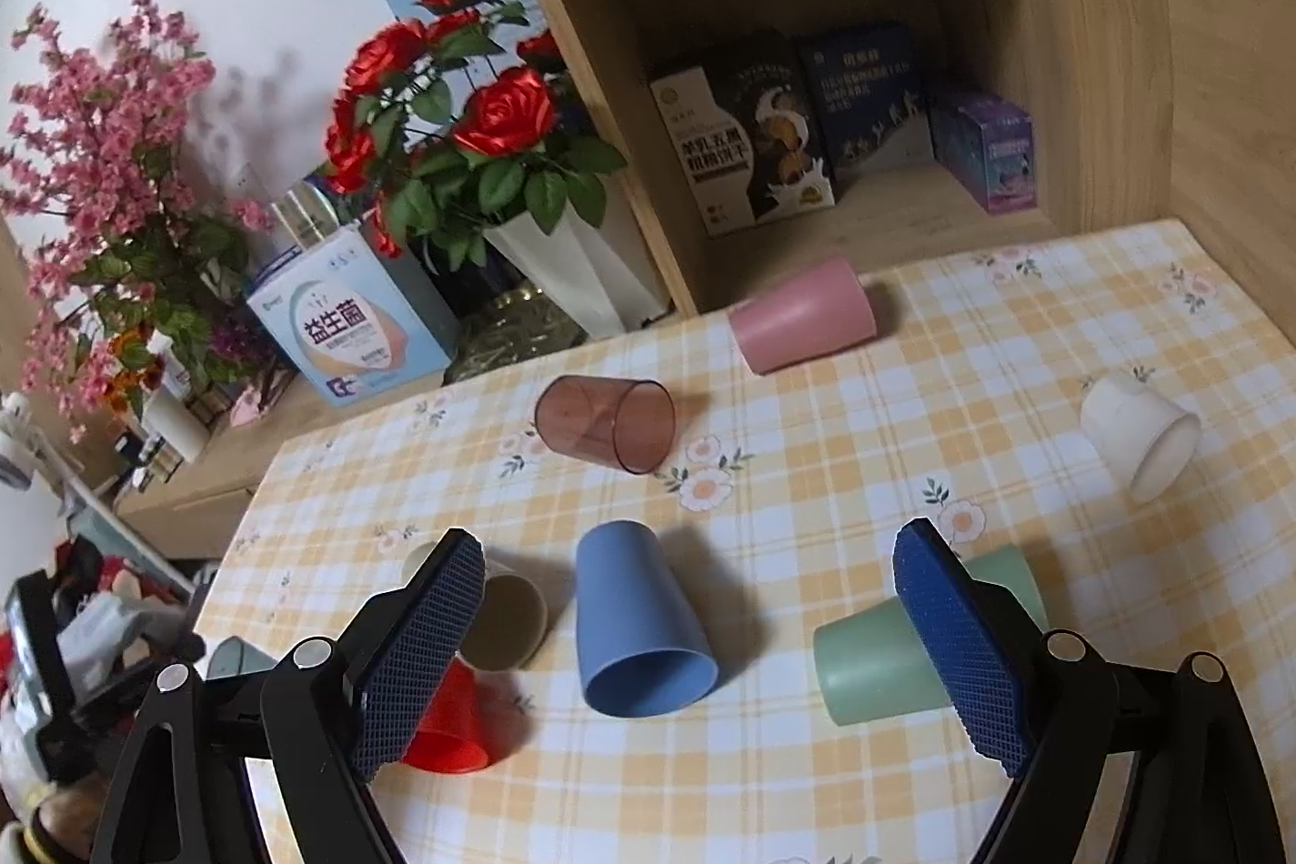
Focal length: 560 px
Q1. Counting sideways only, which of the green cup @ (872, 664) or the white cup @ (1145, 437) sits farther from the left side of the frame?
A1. the white cup

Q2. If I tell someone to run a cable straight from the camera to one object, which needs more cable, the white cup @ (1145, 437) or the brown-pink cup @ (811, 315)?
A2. the brown-pink cup

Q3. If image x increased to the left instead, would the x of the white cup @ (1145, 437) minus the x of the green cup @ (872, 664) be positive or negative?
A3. negative

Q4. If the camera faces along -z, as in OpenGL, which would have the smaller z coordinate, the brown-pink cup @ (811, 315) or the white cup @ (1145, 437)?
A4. the brown-pink cup

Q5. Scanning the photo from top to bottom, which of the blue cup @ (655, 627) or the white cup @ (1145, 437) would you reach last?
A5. the blue cup

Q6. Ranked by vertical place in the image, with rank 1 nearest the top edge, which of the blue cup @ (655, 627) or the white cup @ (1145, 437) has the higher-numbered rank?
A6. the blue cup

